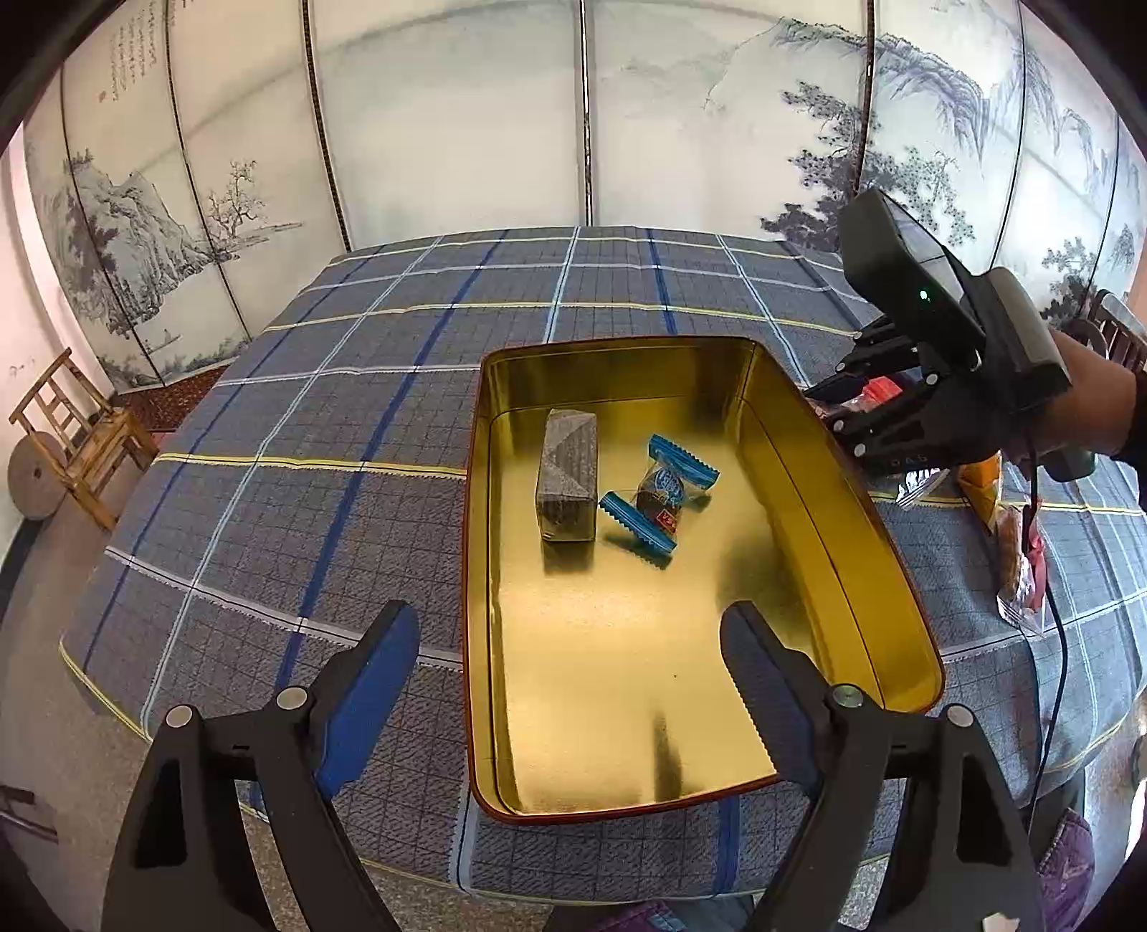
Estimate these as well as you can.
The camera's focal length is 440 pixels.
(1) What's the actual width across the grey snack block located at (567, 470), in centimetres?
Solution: Around 2.6 centimetres across.
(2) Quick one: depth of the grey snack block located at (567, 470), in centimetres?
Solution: Estimated at 20.1 centimetres.
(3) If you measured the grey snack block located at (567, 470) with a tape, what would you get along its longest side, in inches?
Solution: About 2.7 inches, I think.
